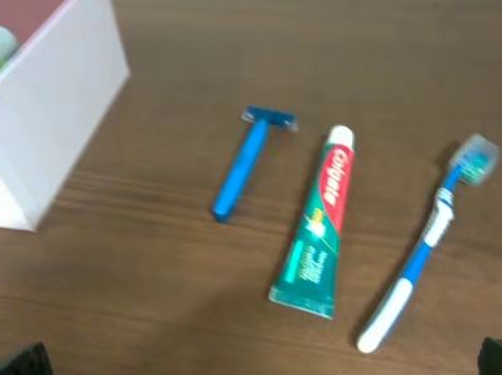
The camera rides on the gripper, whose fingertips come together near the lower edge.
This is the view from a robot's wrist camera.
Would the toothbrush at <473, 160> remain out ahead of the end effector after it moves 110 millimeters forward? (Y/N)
Y.

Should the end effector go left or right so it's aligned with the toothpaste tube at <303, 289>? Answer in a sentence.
Compared with the jaws, the toothpaste tube at <303, 289> is off to the right.

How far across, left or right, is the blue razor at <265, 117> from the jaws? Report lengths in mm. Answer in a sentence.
The sideways correction needed to align the end effector with the blue razor at <265, 117> is 7 millimeters right.

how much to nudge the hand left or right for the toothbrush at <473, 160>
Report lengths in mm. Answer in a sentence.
The TCP must translate sideways to align with the toothbrush at <473, 160>, by 152 millimeters right.

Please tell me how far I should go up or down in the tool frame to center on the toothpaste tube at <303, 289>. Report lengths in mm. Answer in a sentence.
The gripper's vertical error to the toothpaste tube at <303, 289>, expressed in its own frame, is 65 millimeters down.

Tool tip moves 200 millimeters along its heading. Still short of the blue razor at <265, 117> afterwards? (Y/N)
Y.

